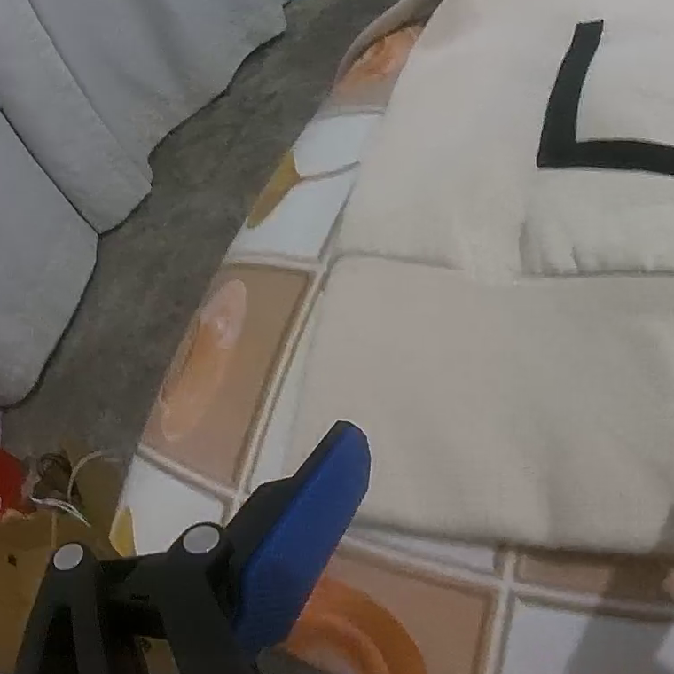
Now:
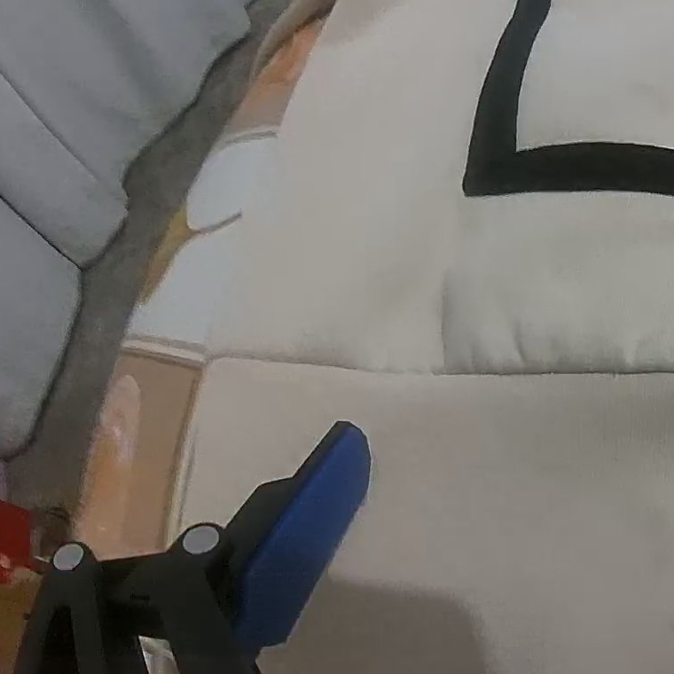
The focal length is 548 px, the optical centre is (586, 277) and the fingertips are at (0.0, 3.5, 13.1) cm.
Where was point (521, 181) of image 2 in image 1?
[577, 160]
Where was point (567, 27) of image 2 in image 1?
[613, 58]
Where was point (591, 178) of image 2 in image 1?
[627, 162]
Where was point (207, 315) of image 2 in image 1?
[321, 235]
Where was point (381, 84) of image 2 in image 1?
[471, 85]
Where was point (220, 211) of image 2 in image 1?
[332, 163]
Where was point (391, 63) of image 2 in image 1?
[478, 70]
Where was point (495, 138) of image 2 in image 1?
[560, 131]
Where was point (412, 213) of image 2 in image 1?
[495, 174]
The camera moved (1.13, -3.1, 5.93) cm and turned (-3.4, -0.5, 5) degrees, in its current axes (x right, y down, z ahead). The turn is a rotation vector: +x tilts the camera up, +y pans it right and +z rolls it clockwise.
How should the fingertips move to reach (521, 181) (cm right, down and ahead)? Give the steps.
Same point in image 1: (577, 160)
Lens distortion: small
Without the rotation = (577, 160) rotated by (3.4, 0.5, -5) degrees = (570, 127)
Disparity in y = 127 − 181 = -54 px
Pixels from centre = 127 − 277 = -150 px
Depth = (focal length × move down − pixels from centre × move ahead) ÷ disparity = (548 × (-3.1) − (-150) × 5.93) ÷ (-54) = (-1698.8 − (-889.5)) ÷ (-54) = -809.3 ÷ (-54) = 15.0 cm
Right of the camera = (x − centre x) × depth ÷ focal length = (521 − 586) × 15.0 ÷ 548 = -1.8 cm
Down from the camera = (y − centre y) × depth ÷ focal length = (181 − 277) × 15.0 ÷ 548 = -2.6 cm
From the fingertips = (right, down, depth) − fingertips = (-1.8, -2.6, 15.0) − (0.0, 3.5, 13.1) = (-1.8, -6.1, 1.9) cm
If I closed now, would that point be between the fingertips? no
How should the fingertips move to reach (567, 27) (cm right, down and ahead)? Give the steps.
Same point in image 1: (613, 58)
Lens distortion: too large to triangulate
Depth ≈ 17.3 cm
Right of the camera ≈ -0.7 cm
Down from the camera ≈ -8.5 cm
From the fingertips = (right, down, depth) − fingertips = (-0.7, -8.5, 17.3) − (0.0, 3.5, 13.1) = (-0.7, -12.0, 4.2) cm
If I closed now, would that point be between the fingertips? no
